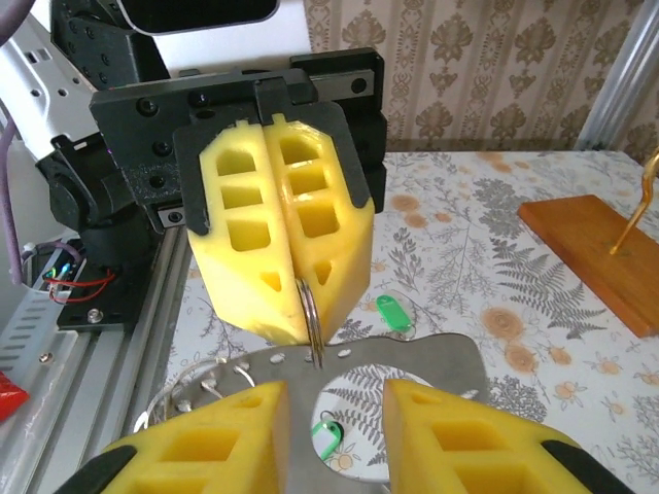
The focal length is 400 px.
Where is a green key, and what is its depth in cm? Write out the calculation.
Location: (387, 304)
Endpoints: (381, 295), (405, 331)
Apparent size = √((405 − 381)² + (331 − 295)²) = 43 px
Physical size ≈ 4.5 cm
Depth = focal length × physical size / apparent size = 400 × 4.5 / 43 = 41.9 cm
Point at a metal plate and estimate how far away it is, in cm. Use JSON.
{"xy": [447, 359], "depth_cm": 36.7}
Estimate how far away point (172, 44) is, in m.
0.137
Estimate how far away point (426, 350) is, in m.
0.374
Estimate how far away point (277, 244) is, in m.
0.102
